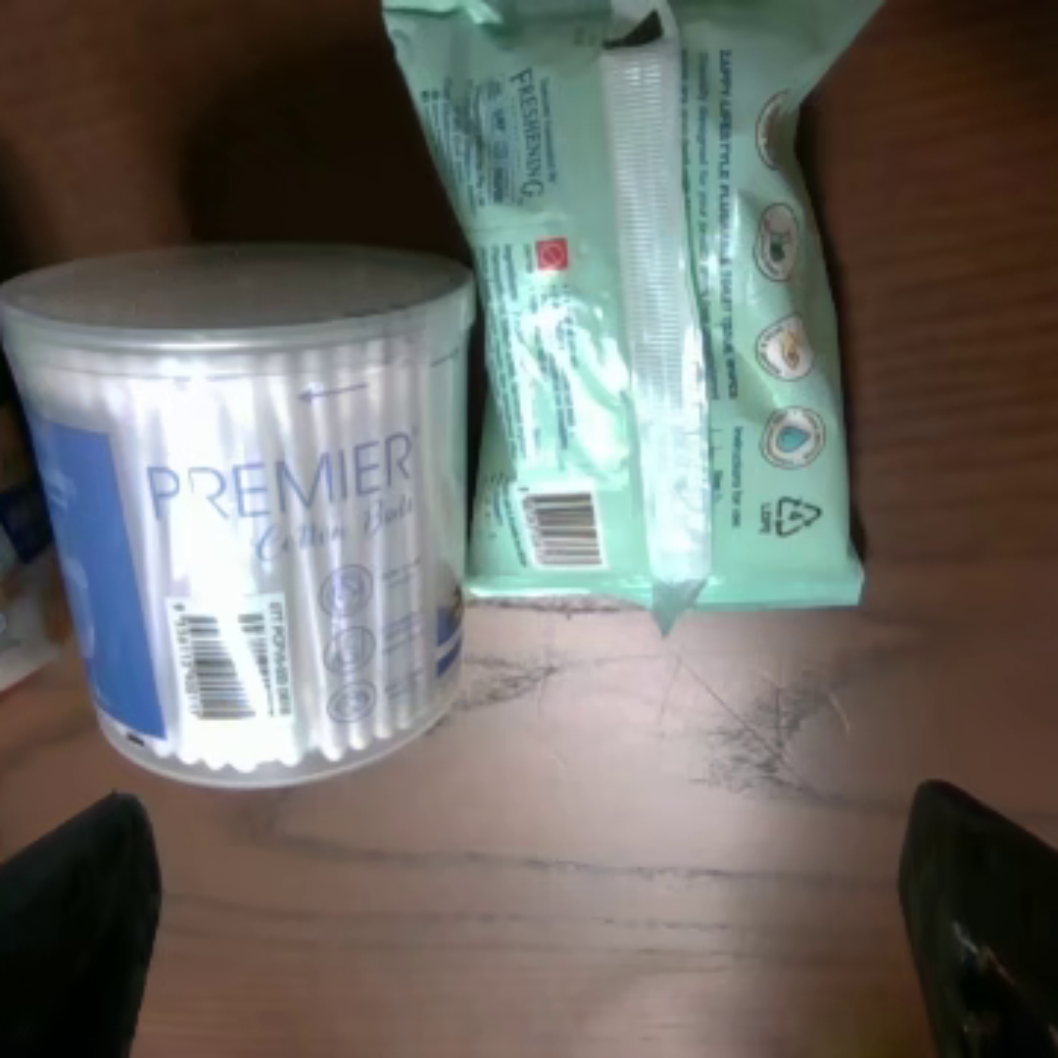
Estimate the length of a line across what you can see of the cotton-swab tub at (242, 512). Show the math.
True size ≈ 6.9 cm
Edge pixels: (51, 515), (462, 515)
Size in pixels = 462 − 51 = 411 px
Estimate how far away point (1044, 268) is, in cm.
17.9
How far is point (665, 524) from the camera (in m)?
0.188
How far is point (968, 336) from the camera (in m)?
0.186
